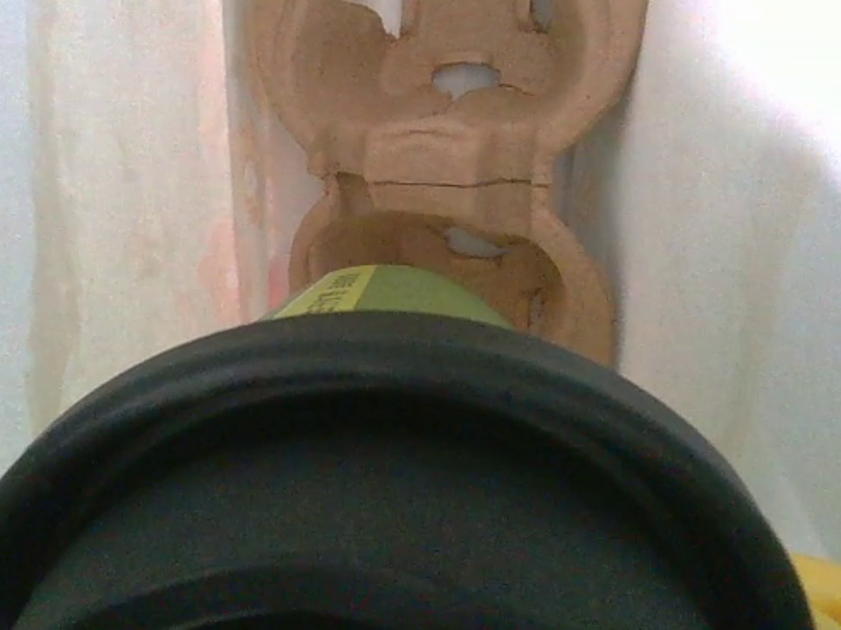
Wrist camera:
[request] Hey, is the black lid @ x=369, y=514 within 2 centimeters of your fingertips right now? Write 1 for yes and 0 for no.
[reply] 0
